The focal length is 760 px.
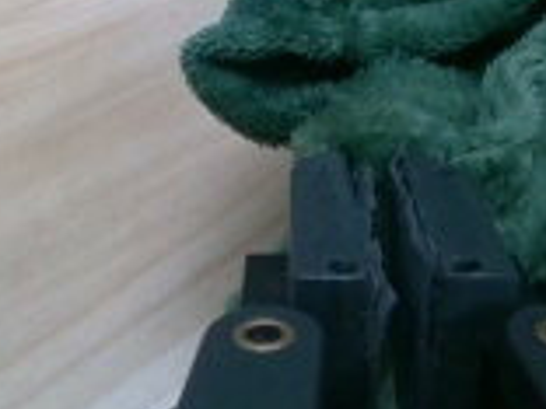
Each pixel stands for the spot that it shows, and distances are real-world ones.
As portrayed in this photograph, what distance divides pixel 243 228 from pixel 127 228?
3.2 cm

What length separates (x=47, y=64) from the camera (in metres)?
0.24

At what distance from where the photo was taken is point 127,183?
22.1 cm

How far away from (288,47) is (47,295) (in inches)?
3.94

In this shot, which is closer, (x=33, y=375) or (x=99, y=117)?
(x=33, y=375)

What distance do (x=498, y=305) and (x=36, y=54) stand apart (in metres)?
0.20

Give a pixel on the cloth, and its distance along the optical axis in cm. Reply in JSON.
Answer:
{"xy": [530, 82], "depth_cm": 12.9}

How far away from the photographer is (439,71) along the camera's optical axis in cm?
14.4

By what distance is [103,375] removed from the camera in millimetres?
193

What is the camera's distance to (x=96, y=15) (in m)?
0.25

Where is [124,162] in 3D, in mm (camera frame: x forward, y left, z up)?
(224, 43, 13)

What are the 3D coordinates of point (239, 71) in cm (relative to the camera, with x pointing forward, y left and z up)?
(15.2, 0.7, 2.7)

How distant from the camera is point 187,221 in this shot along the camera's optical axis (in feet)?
0.71

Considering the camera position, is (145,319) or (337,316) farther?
(145,319)

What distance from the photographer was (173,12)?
0.836ft

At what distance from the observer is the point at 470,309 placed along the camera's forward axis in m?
0.07

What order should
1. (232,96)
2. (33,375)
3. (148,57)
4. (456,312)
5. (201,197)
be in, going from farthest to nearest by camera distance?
(148,57) → (201,197) → (33,375) → (232,96) → (456,312)

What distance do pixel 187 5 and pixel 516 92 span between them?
0.16m
